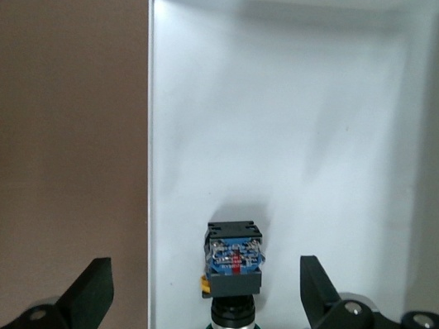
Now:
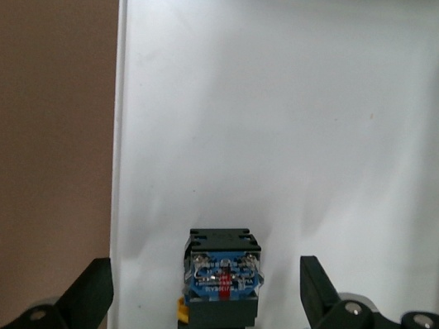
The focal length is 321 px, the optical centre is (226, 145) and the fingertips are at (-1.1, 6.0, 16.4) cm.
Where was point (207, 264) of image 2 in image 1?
[222, 248]
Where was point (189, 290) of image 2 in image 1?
[210, 268]
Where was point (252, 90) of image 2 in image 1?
[252, 114]
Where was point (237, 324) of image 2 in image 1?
[247, 292]
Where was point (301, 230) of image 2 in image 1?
[295, 218]
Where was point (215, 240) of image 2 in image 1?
[227, 230]
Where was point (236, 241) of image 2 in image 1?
[243, 231]
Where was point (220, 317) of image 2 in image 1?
[233, 287]
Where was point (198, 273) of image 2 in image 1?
[215, 255]
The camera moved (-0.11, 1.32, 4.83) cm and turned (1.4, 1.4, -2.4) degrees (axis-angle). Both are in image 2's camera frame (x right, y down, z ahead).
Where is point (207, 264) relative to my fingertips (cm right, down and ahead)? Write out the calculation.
Same point in image 1: (222, 248)
Lens distortion: small
Corrected for the turn = (222, 248) rotated by (-1.4, -1.4, 2.4) degrees = (210, 256)
Shift in y = 256 - 264 = -8 px, too small to triangulate
Depth ≈ 14.6 cm
Right of the camera = (x - centre x) × depth / focal length = (207 - 226) × 14.6 / 321 = -0.9 cm
Down from the camera = (y - centre y) × depth / focal length = (264 - 145) × 14.6 / 321 = 5.4 cm
From the fingertips = (right, down, depth) - fingertips = (-0.9, 5.4, 14.6) - (-1.1, 6.0, 16.4) = (0.2, -0.6, -1.8) cm
If I closed now, would that point be between the fingertips? yes
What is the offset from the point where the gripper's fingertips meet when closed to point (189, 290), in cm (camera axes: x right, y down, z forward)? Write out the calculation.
Same point in image 1: (210, 268)
Lens distortion: small
Corrected for the turn = (210, 268) rotated by (-1.4, -1.4, 2.4) degrees = (197, 276)
Shift in y = 276 - 290 = -14 px
Pixels from centre = 276 - 145 = 131 px
Depth = (focal length × move down - pixels from centre × move ahead) / shift = (321 × 1.32 - 131 × 4.83) / (-14) = (423.72 - 632.73) / (-14) = -209.01 / (-14) = 14.9 cm
Right of the camera = (x - centre x) × depth / focal length = (189 - 226) × 14.9 / 321 = -1.7 cm
Down from the camera = (y - centre y) × depth / focal length = (290 - 145) × 14.9 / 321 = 6.7 cm
From the fingertips = (right, down, depth) - fingertips = (-1.7, 6.7, 14.9) - (-1.1, 6.0, 16.4) = (-0.6, 0.7, -1.5) cm
If I closed now, would that point be between the fingertips? yes
